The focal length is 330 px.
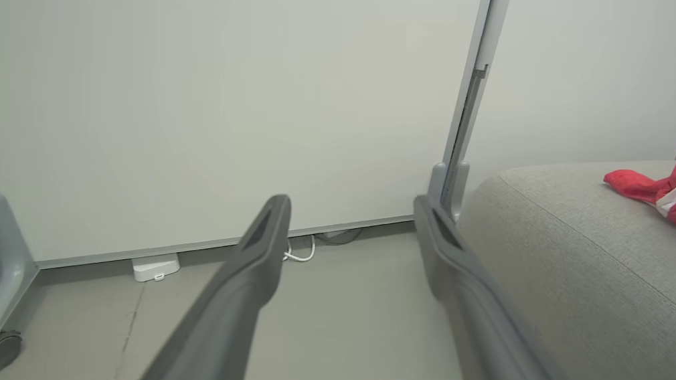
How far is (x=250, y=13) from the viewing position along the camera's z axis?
583mm

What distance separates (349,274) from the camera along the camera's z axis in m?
0.828

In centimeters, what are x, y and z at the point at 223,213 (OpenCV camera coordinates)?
(-25.7, 5.4, 76.6)

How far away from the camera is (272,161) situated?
28.97 inches

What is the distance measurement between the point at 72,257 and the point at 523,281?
2.886ft

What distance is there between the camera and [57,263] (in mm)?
709

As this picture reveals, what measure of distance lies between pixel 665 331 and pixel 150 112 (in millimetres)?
821

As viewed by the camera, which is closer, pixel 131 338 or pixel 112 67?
pixel 112 67

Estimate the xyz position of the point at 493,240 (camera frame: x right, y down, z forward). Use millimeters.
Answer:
(281, 92, 570)

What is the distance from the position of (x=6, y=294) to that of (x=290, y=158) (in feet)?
1.929

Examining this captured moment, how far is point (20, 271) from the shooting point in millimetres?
663

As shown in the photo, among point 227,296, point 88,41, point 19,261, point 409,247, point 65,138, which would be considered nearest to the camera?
point 227,296

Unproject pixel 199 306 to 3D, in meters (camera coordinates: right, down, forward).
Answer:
(-0.029, 0.024, 0.071)

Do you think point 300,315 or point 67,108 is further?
point 300,315

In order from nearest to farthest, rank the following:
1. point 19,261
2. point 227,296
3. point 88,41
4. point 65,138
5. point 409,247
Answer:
point 227,296
point 88,41
point 65,138
point 19,261
point 409,247

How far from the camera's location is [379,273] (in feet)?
2.734

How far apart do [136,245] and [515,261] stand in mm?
766

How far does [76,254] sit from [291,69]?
593 millimetres

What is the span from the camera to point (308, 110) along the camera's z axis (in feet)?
2.302

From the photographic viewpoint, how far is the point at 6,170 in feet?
1.959

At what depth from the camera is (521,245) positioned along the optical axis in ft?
1.673

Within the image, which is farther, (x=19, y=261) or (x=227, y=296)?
(x=19, y=261)

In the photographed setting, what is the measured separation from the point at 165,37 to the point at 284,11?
0.211 meters
